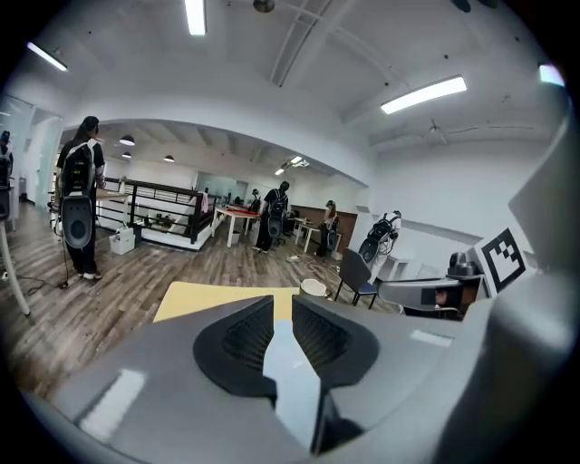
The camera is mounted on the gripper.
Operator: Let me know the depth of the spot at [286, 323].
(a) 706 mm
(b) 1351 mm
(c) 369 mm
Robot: (c)
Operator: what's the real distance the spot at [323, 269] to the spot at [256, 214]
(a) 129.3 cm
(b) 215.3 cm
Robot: (b)
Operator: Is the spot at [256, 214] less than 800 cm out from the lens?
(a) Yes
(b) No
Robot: (a)
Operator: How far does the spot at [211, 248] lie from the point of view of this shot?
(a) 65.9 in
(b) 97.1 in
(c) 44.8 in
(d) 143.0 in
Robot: (b)
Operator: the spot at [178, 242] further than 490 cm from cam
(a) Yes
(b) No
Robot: (b)
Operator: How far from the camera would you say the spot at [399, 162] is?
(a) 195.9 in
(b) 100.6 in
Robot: (b)
